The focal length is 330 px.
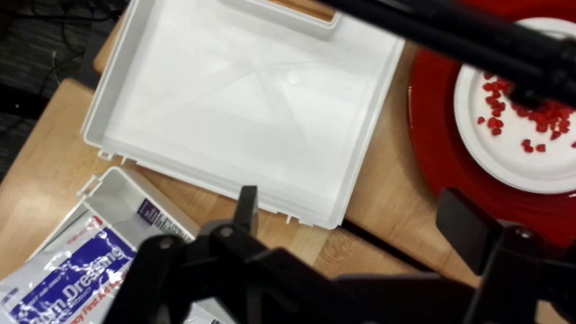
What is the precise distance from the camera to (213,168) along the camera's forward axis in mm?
305

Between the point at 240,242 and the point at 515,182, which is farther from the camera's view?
the point at 515,182

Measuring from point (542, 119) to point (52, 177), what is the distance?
17.85 inches

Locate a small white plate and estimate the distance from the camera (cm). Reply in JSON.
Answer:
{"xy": [476, 148], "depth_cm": 28.9}

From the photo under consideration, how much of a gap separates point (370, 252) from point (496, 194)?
4.76 inches

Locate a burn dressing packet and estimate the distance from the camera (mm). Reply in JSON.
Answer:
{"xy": [68, 274], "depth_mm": 259}

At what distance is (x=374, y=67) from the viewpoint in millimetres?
306

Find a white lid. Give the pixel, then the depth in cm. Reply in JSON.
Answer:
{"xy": [252, 108], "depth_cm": 30.7}

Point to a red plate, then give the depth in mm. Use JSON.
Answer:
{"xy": [429, 139], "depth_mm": 288}

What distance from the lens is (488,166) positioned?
0.939 feet

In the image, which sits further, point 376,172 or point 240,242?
point 376,172

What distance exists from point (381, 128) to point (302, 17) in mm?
125

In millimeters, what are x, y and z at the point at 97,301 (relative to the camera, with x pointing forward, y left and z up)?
(254, 147, -107)

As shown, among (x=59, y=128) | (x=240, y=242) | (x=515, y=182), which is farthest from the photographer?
(x=59, y=128)

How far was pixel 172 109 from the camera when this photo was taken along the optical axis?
308 millimetres

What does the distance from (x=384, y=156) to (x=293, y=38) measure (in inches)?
5.50

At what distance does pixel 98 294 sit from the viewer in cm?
25.6

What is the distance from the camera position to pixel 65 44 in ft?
3.94

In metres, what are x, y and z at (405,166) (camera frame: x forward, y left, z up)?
(0.310, -0.110, -0.004)

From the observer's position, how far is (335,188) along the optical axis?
302mm

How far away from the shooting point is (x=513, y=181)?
0.931 ft
